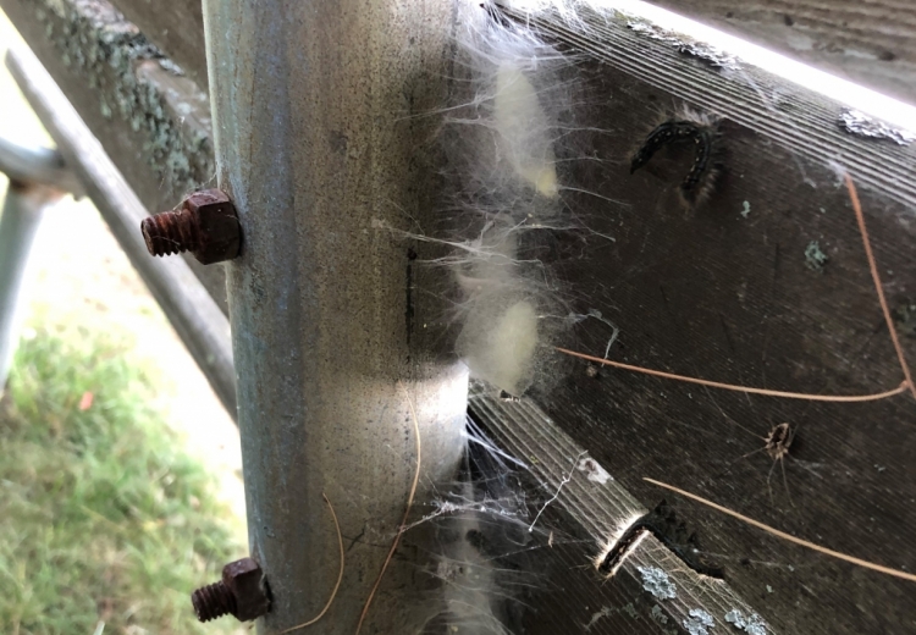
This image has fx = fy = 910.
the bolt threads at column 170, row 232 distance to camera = 19.5 centimetres.
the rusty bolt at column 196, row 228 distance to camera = 19.5 centimetres.
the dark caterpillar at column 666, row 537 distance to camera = 18.3 centimetres.
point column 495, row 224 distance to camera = 19.7 centimetres.
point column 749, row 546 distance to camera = 16.7 centimetres.
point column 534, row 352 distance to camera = 20.2 centimetres.
